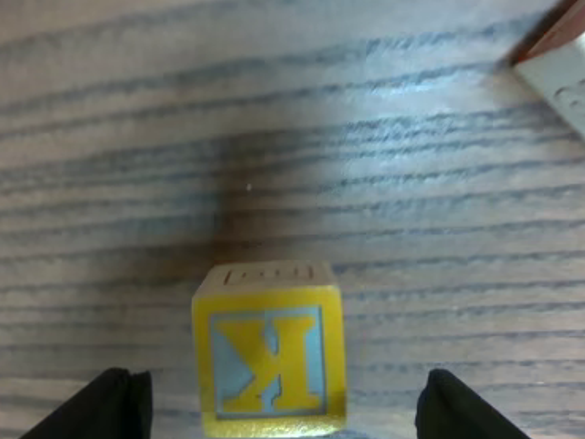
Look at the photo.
**Question:** What's the range from the camera to pixel (444, 297)?
A. 133 millimeters B. 466 millimeters C. 202 millimeters D. 307 millimeters
**Answer:** A

**Question:** distance pixel (103, 308) and pixel (168, 62)
A. 65 millimeters B. 33 millimeters C. 17 millimeters D. 128 millimeters
**Answer:** A

**Question:** depth of pixel (168, 62)
A. 250 millimeters B. 352 millimeters C. 177 millimeters D. 126 millimeters
**Answer:** D

**Question:** Can you estimate how far pixel (542, 297) is from pixel (124, 358)?
A. 109 millimeters B. 234 millimeters
**Answer:** A

**Question:** please estimate depth for pixel (103, 308)
A. 132 millimeters B. 60 millimeters C. 13 millimeters D. 27 millimeters
**Answer:** A

**Question:** what's the real distance pixel (444, 297) to pixel (122, 339)
A. 139 millimeters B. 229 millimeters C. 84 millimeters
**Answer:** C

**Question:** How far is pixel (542, 297) from where the picture was taken?
A. 240 millimeters B. 133 millimeters
**Answer:** B

**Question:** How far off is pixel (122, 339) from whoever took this picture?
A. 28 millimeters B. 133 millimeters C. 60 millimeters
**Answer:** B

